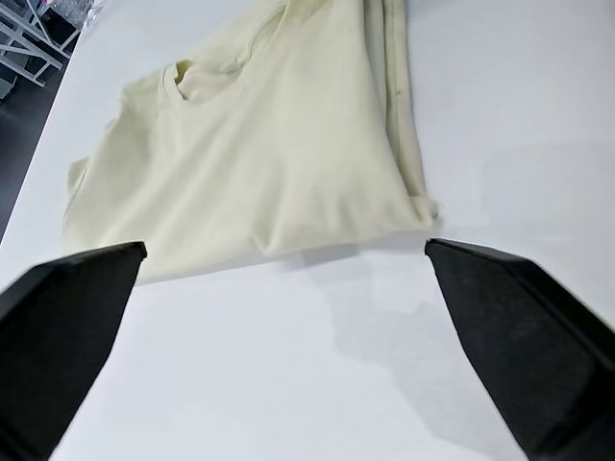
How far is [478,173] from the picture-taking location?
0.157 metres

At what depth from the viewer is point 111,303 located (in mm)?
82

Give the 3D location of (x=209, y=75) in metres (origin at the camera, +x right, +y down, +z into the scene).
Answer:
(-0.101, -0.175, 0.305)

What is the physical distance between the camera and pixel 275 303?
196mm

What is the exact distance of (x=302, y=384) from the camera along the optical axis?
170 millimetres

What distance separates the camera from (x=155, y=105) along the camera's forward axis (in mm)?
344

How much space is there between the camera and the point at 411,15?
8.36 inches

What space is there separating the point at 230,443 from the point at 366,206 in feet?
0.551

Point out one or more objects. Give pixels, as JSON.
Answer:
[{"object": "T-shirt", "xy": [259, 154]}]

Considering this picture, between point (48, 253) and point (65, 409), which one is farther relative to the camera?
point (48, 253)

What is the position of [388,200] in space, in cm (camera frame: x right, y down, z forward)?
(4.5, -2.3, 15.6)

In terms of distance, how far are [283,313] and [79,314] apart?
13.1 cm

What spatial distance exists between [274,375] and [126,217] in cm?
23.3

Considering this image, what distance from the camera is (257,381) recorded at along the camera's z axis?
185mm

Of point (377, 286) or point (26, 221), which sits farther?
point (26, 221)

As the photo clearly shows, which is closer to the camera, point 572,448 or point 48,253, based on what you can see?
point 572,448

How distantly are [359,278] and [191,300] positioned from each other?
140 millimetres

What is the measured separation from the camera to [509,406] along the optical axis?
0.064m
